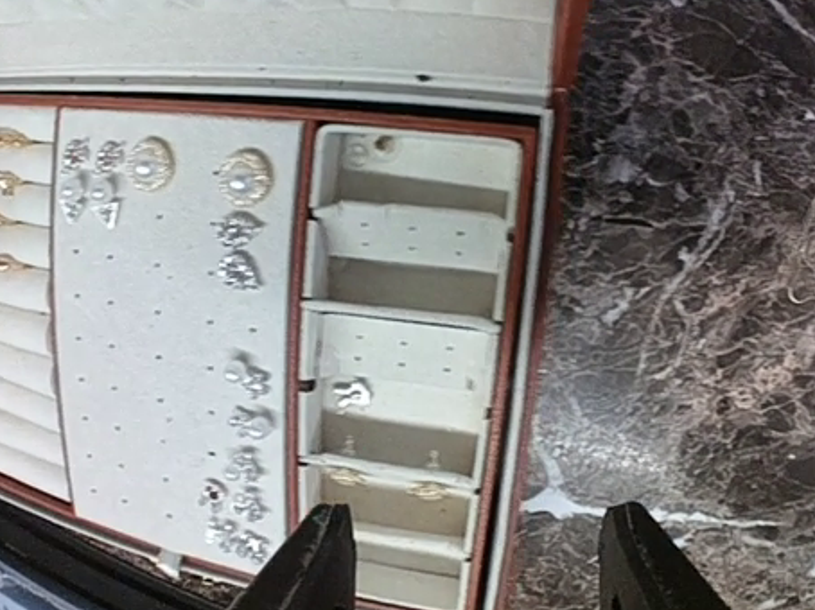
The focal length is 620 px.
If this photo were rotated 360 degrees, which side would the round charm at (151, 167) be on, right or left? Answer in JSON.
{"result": "left"}

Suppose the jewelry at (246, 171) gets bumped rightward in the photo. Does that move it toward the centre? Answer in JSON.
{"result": "yes"}

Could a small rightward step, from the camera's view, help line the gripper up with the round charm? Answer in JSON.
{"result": "no"}

